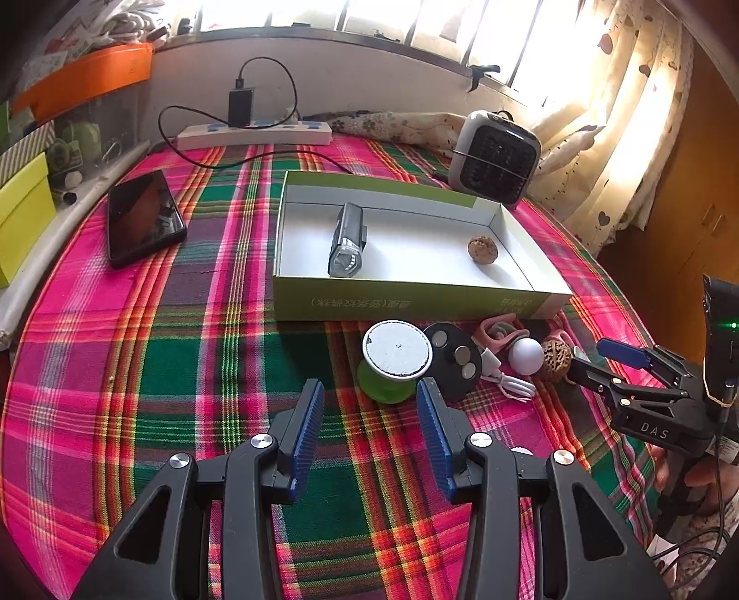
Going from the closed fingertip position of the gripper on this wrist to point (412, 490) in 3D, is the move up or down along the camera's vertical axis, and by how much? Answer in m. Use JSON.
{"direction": "down", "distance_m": 0.052}

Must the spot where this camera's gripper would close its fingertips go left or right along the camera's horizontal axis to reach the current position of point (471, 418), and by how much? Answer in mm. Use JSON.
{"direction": "right", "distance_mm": 60}

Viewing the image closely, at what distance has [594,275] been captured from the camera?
0.34m

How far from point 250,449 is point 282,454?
0.034 feet

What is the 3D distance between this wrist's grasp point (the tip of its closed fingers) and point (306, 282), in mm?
62

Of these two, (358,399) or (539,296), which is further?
(539,296)

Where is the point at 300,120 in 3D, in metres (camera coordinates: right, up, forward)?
(-0.133, 0.374, 0.447)

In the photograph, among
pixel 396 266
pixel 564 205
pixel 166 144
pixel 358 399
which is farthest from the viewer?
pixel 564 205

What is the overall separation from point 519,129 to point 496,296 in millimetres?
280

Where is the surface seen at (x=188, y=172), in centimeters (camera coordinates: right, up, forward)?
(-22.6, 17.6, 27.0)

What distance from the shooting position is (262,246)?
0.677 feet

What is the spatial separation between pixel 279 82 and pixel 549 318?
0.58m

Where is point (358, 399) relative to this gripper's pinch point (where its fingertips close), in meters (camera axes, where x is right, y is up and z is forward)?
(-0.006, -0.011, 0.017)

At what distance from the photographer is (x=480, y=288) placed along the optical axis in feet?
0.57

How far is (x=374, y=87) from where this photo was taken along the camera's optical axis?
1.432ft

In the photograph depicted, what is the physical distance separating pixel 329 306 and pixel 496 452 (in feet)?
0.39

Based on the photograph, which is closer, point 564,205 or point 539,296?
point 539,296

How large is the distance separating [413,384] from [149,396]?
147 millimetres

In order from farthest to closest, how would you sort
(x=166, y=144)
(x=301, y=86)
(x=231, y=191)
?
(x=301, y=86), (x=166, y=144), (x=231, y=191)

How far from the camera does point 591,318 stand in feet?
0.85

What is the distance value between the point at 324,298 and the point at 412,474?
0.10 meters

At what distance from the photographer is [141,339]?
0.13 metres

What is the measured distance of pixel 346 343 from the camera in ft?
0.55

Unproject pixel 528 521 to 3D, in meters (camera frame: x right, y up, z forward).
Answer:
(0.091, -0.119, 0.111)

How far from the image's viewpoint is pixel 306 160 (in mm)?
336

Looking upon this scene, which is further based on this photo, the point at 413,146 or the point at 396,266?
the point at 413,146

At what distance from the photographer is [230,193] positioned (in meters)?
0.25
